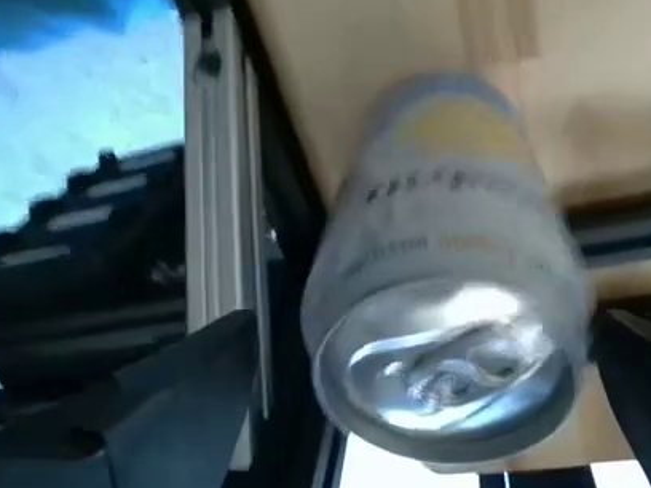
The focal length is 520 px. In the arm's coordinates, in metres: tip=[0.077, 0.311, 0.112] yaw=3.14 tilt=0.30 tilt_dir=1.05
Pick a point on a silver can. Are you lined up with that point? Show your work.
Silver can: at (445, 300)
Going straight down, the gripper lands at: (439, 334)
Gap right in the image ≈ 0.000 m
Gap up in the image ≈ 0.009 m
Image right, in the arm's axes = (cos(yaw), sin(yaw)) = (cos(3.14), sin(3.14)) = (-1.000, 0.002)
Image up, in the arm's axes = (-sin(yaw), cos(yaw)) = (-0.002, -1.000)
Move = gap right * image right + gap up * image up = 0.000 * (-1.000, 0.002) + 0.009 * (-0.002, -1.000) = (0.000, -0.009) m
Target = tip + move = (0.077, 0.311) + (0.000, -0.009) = (0.077, 0.302) m
Distance to move = sqrt(0.000^2 + (-0.009)^2) = 0.009 m
Lined up (within 0.02 m)? 0.009 < 0.02, so yes
